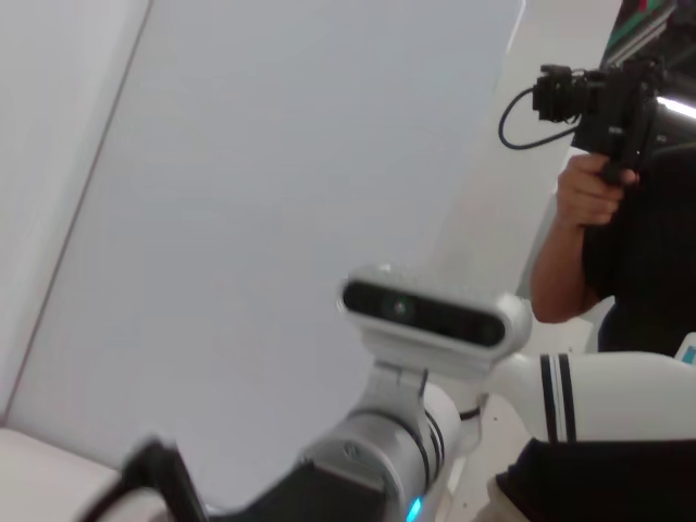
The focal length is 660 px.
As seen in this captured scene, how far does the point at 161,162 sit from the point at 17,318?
22.0 cm

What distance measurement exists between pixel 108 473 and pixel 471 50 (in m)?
0.580

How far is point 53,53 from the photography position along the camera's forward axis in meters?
0.599

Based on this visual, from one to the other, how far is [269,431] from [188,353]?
120 mm

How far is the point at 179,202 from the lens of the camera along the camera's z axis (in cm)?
71.3

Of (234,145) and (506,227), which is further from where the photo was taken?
(506,227)

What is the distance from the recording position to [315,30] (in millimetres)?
694

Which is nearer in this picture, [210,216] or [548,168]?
[210,216]

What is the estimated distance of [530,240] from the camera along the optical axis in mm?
1387

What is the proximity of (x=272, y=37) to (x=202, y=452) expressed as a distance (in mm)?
449

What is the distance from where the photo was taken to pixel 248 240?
0.708 m

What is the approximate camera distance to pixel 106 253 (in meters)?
0.719

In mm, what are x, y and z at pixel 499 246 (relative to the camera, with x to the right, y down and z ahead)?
(335, -37, 1398)

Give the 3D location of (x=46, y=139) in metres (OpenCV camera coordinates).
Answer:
(-0.279, -0.118, 0.635)

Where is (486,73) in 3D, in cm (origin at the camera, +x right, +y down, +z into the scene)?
(14.9, -19.5, 68.1)

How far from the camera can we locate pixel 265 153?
27.69 inches

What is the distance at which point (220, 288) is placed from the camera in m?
0.712

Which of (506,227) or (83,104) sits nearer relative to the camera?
(83,104)

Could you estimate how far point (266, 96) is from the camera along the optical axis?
2.300 feet

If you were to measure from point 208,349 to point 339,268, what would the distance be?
16.8 centimetres

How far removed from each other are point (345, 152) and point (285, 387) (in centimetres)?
25.8
